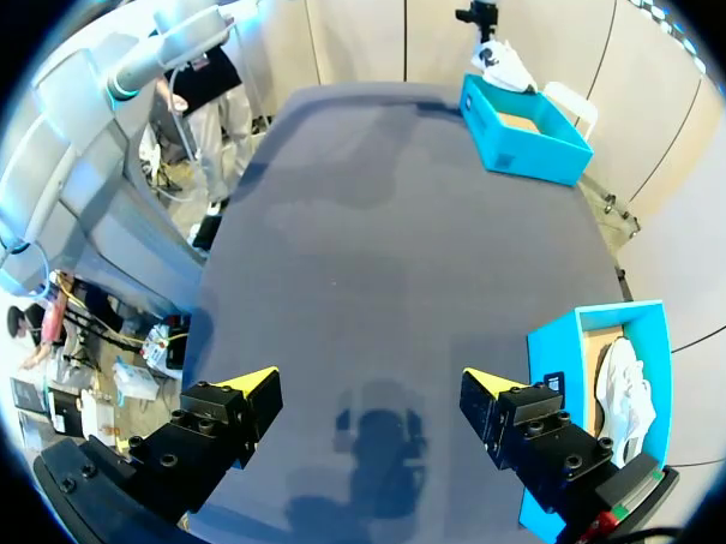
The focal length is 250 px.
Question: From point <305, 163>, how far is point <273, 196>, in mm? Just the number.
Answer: 124

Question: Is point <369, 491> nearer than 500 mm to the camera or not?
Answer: Yep.

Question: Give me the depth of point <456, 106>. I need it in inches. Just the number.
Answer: 27.7

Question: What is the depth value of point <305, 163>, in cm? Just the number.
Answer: 59.5

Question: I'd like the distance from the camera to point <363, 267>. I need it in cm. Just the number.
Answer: 45.0

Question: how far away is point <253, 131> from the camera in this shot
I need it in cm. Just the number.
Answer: 206.8

